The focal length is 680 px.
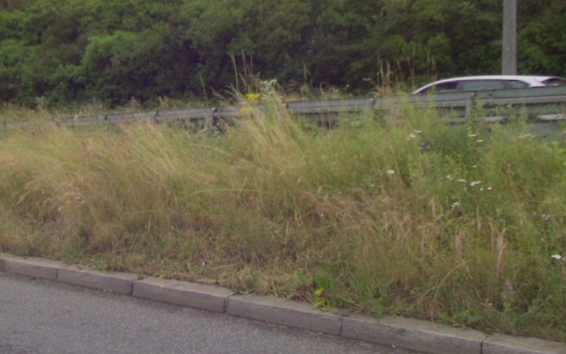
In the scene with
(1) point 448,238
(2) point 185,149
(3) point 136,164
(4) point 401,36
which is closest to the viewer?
(1) point 448,238

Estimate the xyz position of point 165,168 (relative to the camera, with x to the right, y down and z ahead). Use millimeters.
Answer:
(-1393, -92, 7952)

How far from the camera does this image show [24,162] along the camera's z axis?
893cm

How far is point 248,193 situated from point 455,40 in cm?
1803

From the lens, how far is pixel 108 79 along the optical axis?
95.0ft

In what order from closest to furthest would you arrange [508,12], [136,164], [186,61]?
[136,164]
[508,12]
[186,61]

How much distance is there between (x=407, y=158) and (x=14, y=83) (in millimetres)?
28633

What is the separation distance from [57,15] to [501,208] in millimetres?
32322

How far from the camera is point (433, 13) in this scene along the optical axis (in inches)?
891

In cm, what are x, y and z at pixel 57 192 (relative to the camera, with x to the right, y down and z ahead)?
(-287, 22, 835)

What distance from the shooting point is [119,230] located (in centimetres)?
722

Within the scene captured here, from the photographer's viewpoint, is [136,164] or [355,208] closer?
[355,208]

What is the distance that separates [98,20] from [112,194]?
27.7 meters

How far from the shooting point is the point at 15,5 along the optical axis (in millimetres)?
39219

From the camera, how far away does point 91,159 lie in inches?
324

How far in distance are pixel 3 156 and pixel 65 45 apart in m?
26.0

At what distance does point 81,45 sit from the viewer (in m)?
31.6

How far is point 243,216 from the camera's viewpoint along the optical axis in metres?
6.85

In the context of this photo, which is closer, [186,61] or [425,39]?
[425,39]

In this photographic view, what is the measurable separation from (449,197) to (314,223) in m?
1.23

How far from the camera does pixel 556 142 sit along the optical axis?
740cm

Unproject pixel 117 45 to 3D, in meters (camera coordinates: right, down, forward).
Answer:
(-7.42, -5.76, 29.59)

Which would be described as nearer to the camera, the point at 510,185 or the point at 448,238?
the point at 448,238
